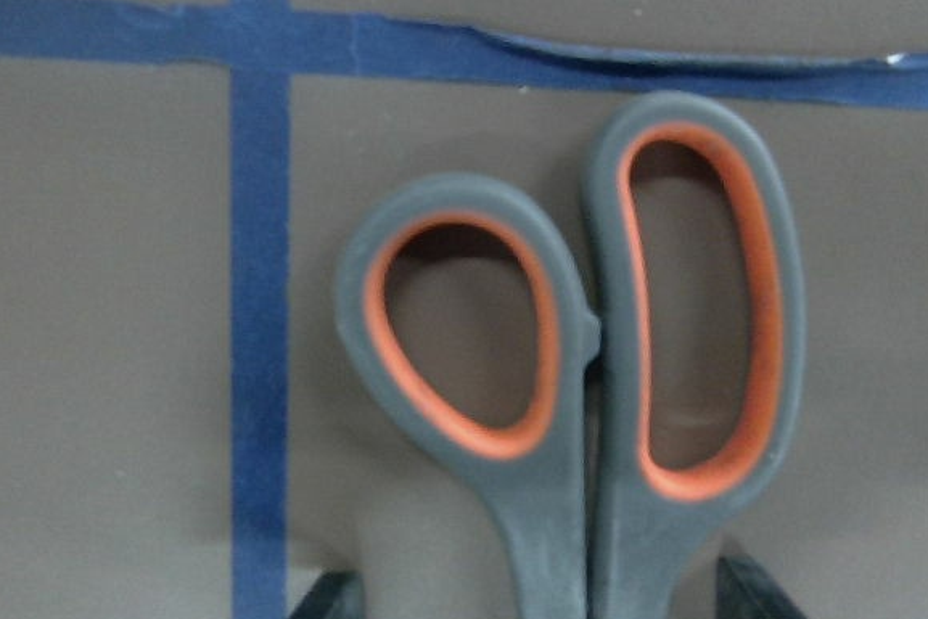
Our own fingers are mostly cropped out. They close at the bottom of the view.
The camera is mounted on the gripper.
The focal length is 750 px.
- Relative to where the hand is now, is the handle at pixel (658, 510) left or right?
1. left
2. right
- 2.
